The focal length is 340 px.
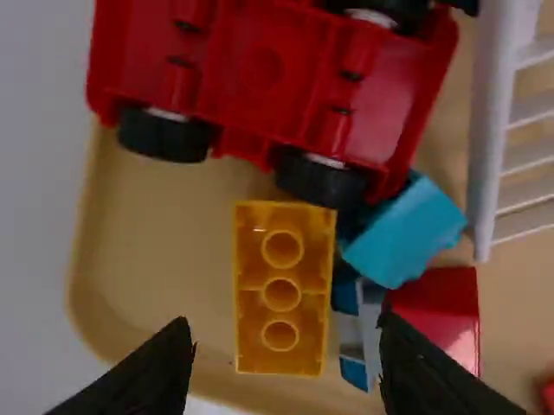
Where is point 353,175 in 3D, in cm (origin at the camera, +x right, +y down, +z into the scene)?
(2.0, -1.0, 9.6)

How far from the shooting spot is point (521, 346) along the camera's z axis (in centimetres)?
14.3

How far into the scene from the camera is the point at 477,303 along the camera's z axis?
11.2cm

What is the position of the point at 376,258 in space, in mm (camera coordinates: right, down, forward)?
(28, 14, 102)

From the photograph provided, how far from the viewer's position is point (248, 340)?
12.2 cm

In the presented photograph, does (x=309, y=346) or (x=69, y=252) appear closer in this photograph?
(x=309, y=346)

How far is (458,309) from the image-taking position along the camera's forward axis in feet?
0.358

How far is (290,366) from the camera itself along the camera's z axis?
0.394ft

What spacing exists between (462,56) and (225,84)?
0.264ft

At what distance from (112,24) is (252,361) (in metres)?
0.117

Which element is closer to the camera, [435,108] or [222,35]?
[222,35]

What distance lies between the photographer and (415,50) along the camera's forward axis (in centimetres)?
8.6

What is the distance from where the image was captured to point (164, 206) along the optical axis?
0.134 metres

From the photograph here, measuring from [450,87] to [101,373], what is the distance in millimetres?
197

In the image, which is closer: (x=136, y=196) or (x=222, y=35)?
(x=222, y=35)

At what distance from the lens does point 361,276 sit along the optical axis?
12.0cm

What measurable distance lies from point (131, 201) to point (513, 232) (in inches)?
5.70

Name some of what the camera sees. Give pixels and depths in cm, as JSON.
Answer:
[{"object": "yellow-orange brick", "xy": [281, 288], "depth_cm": 11.7}]
